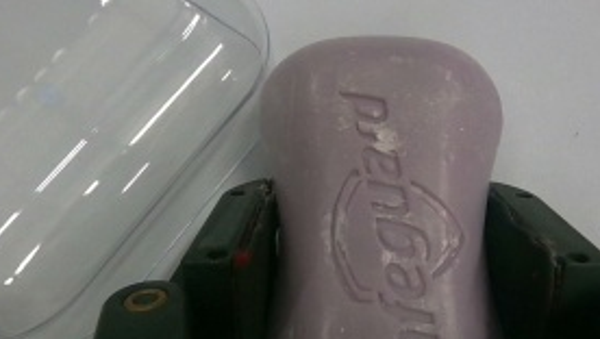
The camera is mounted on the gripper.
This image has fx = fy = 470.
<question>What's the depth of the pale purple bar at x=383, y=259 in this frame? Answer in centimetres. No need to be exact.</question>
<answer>7</answer>
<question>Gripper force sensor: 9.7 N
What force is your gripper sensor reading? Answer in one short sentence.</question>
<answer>My gripper force sensor reads 9.7 N.</answer>
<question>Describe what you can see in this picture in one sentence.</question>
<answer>A pale purple bar of Safeguard soap sits between two dark gripper fingers, with a clear plastic container to the left on a pale grey surface.</answer>
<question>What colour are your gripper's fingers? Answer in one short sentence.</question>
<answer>My gripper's fingers are a very dark, blackish green.</answer>
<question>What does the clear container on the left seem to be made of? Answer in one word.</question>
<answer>Plastic</answer>
